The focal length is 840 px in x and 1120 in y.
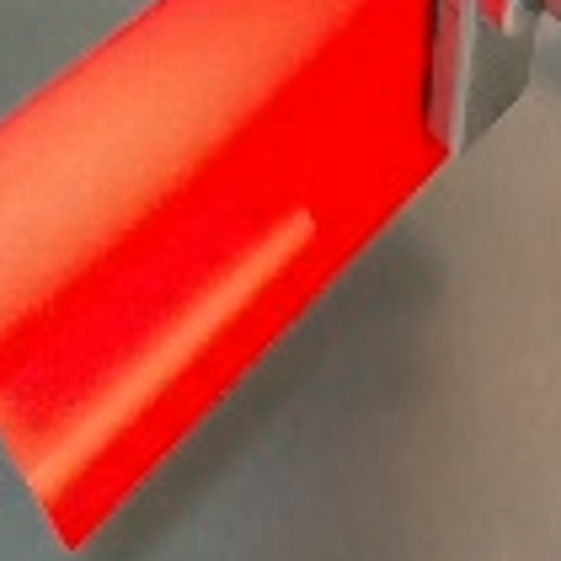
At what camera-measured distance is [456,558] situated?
151 millimetres

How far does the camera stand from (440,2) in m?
0.13

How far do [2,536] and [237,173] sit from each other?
2.94 inches

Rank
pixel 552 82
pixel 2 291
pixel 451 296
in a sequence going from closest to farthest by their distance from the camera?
pixel 2 291 < pixel 451 296 < pixel 552 82

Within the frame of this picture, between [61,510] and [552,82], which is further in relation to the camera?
[552,82]

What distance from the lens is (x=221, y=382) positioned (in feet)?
0.46

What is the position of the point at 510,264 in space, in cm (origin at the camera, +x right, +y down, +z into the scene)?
(4.9, -0.3, 17.6)

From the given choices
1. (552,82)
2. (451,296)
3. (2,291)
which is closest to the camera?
(2,291)

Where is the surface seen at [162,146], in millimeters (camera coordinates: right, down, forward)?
(-15, -13, 112)

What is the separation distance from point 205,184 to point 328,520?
61mm

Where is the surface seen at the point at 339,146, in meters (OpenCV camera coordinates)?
(0.010, -0.016, 0.133)

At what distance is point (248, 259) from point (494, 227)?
7.2 centimetres

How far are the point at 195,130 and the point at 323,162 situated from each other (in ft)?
0.09

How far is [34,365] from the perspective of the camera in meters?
0.12

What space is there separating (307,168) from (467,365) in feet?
0.18

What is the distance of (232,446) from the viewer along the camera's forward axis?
0.536 feet

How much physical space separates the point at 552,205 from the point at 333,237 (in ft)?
0.21

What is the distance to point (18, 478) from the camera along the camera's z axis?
165mm

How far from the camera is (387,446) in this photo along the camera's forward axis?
161 millimetres

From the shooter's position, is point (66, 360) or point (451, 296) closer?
point (66, 360)

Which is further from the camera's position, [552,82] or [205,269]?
[552,82]

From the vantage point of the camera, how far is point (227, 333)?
13.4 cm

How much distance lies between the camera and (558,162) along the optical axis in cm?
18.7
